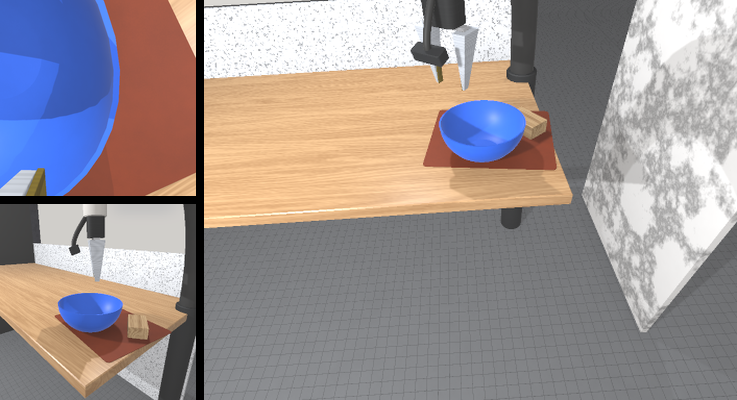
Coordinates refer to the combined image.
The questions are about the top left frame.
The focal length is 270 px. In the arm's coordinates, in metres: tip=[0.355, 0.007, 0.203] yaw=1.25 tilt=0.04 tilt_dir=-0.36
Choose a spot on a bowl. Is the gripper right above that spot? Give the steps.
Bowl: at (19, 92)
Spot straight below the gripper: (119, 81)
Gap right in the image ≈ -0.076 m
Gap up in the image ≈ -0.008 m
Image right, in the arm's axes = (cos(yaw), sin(yaw)) = (cos(1.25), sin(1.25)) = (0.315, 0.949)
Image up, in the arm's axes = (-sin(yaw), cos(yaw)) = (-0.949, 0.315)
Move = gap right × image right + gap up × image up = -0.076 × (0.315, 0.949) + (-0.008) × (-0.949, 0.315) = (-0.016, -0.075) m
New position = tip + move = (0.355, 0.007) + (-0.016, -0.075) = (0.339, -0.068) m
Distance to move = √((-0.016)² + (-0.075)²) = 0.077 m
Lined up (within 0.02 m)? 0.077 ≥ 0.02, so no
